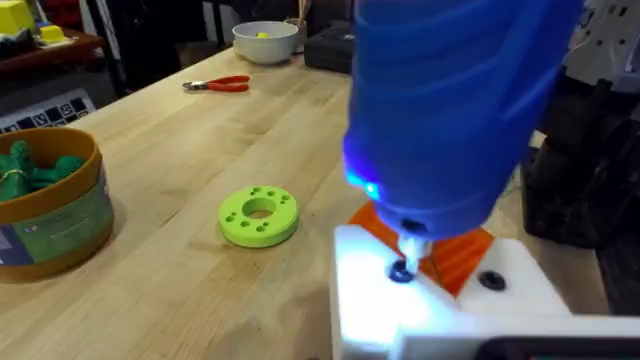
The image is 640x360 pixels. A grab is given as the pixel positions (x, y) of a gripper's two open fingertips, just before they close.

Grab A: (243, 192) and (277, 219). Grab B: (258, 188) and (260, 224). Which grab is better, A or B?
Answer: B

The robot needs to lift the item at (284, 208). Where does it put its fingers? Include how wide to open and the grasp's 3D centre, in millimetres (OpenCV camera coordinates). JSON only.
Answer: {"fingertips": [[244, 260], [259, 216]], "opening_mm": 66, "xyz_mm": [-70, 57, 393]}

